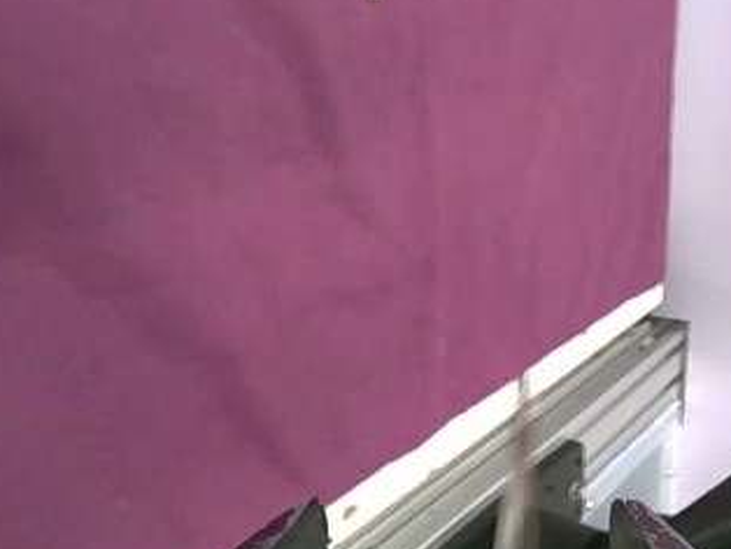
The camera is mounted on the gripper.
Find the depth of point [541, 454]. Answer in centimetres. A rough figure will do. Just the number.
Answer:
59
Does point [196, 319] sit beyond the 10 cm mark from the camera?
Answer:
yes
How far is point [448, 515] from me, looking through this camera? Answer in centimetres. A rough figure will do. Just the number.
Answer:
51
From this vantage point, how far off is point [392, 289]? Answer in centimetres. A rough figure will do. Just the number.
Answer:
44
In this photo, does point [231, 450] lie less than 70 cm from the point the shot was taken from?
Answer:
yes
